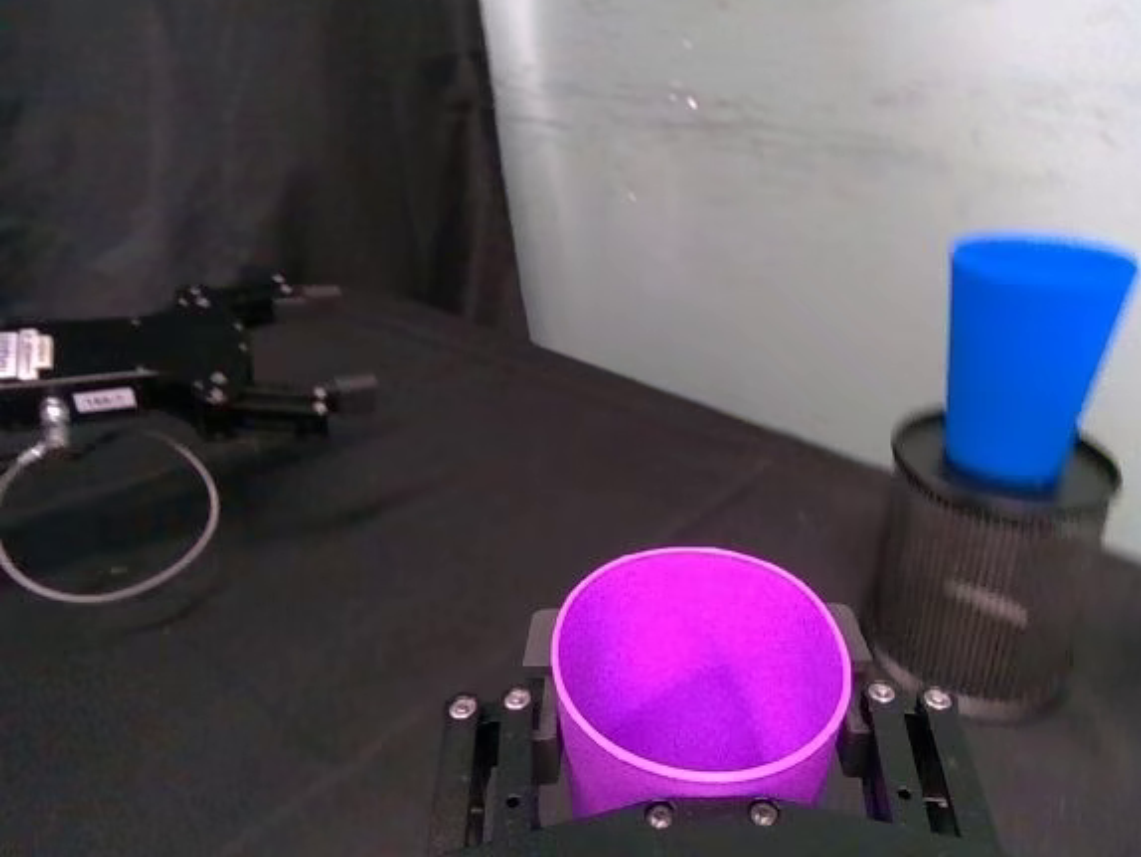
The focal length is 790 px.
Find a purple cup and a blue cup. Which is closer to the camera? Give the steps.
Purple cup: at (700, 663), depth ≈ 16.6 cm
Blue cup: at (1036, 301), depth ≈ 26.0 cm
Comparison: 16.6 < 26.0
Closer to the camera: purple cup
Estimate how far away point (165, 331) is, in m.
0.359
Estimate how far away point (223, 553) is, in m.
0.409
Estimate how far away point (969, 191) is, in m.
0.690
